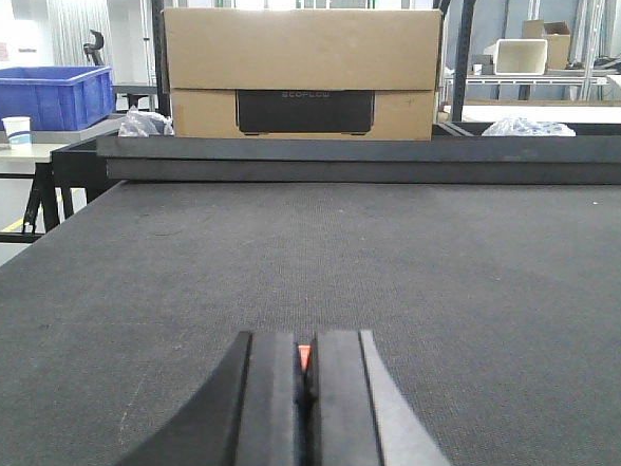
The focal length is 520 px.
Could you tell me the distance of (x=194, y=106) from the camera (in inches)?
34.80

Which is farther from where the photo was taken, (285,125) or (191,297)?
(285,125)

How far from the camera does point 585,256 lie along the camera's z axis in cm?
62.7

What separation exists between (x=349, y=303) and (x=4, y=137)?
1.294 meters

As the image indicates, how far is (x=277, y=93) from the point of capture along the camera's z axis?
88.6 centimetres

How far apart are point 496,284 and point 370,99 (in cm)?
46.3

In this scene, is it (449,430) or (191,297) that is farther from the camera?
(191,297)

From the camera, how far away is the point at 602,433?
0.346 metres

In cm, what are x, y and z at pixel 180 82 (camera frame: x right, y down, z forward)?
(-21.8, -25.1, 86.6)

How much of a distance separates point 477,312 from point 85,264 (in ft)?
1.374

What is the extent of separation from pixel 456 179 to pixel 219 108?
430 millimetres

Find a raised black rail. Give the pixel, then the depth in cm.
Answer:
(371,156), 90.2 cm

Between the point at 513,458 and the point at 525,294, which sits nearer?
the point at 513,458

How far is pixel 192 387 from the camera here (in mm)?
378

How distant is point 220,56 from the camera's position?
854mm

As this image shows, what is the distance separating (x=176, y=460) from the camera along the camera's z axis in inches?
2.86

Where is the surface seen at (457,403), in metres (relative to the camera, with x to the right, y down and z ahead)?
(0.101, 0.117, 0.368)

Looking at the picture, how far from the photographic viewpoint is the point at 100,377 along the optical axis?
1.270 feet

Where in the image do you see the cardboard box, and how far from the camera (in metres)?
(302,50), 0.860 metres
